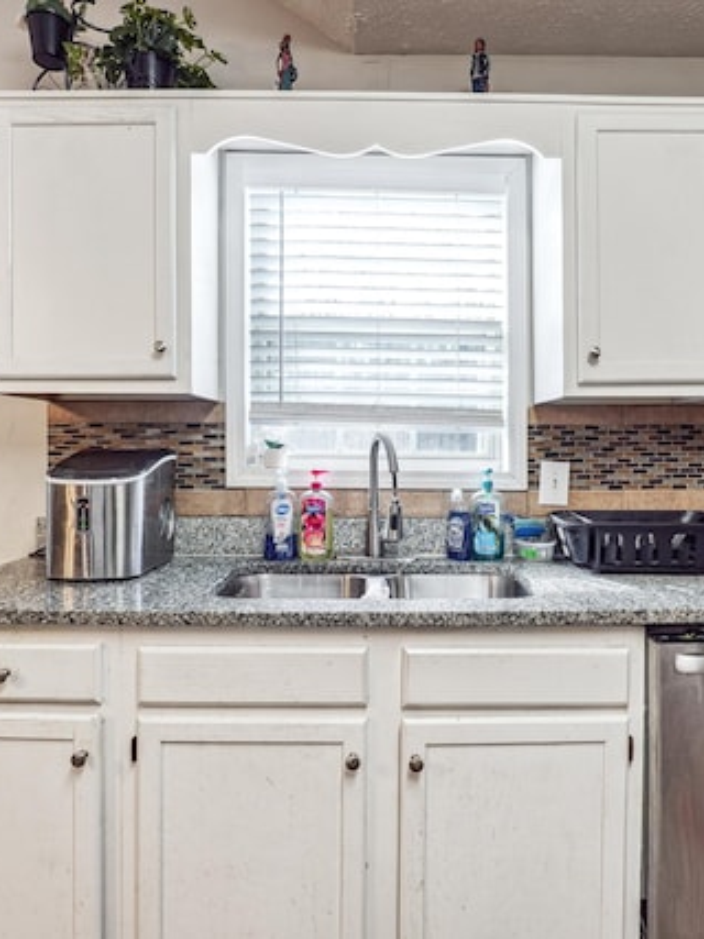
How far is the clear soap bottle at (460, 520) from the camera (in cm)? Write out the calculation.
Edges: (458, 488), (458, 561)
True span ≈ 19.6 cm
Apparent span = 561 − 488 = 73 px
Focal length ≈ 780 px
Depth = focal length × true span / apparent span = 780 × 19.6 / 73 = 209.4 cm
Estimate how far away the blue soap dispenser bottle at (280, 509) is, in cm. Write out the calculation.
Edges: (286, 470), (279, 561)
True span ≈ 24.3 cm
Apparent span = √((286 − 279)² + (561 − 470)²) = 91 px
Depth = focal length × true span / apparent span = 780 × 24.3 / 91 = 208.3 cm
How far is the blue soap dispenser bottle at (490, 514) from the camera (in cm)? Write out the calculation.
Edges: (489, 467), (488, 561)
True span ≈ 24.9 cm
Apparent span = √((489 − 488)² + (561 − 467)²) = 94 px
Depth = focal length × true span / apparent span = 780 × 24.9 / 94 = 206.6 cm
